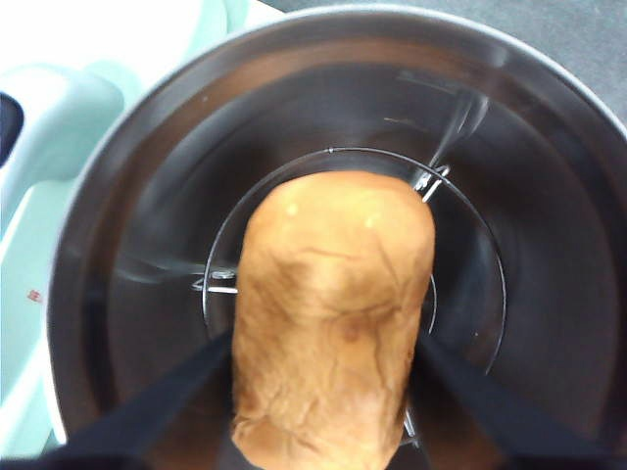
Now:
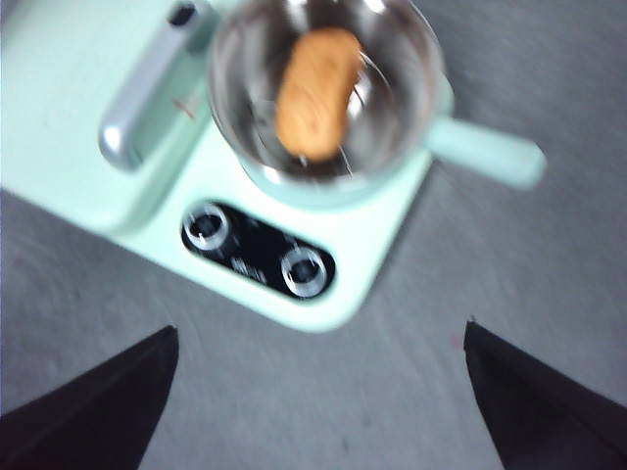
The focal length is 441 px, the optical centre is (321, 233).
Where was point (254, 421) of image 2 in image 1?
out of view
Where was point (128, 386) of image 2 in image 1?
on the gripper
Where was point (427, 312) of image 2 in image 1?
out of view
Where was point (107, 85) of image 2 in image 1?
out of view
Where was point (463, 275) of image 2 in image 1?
out of view
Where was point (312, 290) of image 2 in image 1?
out of view
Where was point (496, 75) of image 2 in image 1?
out of view
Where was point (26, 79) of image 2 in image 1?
out of view
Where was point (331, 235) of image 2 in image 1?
out of view
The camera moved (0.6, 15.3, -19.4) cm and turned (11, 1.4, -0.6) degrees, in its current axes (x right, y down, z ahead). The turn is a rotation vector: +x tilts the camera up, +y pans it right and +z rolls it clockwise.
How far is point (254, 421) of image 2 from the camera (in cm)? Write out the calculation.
Match in image 1: out of view, so can't triangulate
Estimated depth ≈ 38.9 cm
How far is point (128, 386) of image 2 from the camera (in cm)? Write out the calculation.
Match in image 1: it moves with the camera, so can't triangulate
Estimated depth ≈ 9.6 cm
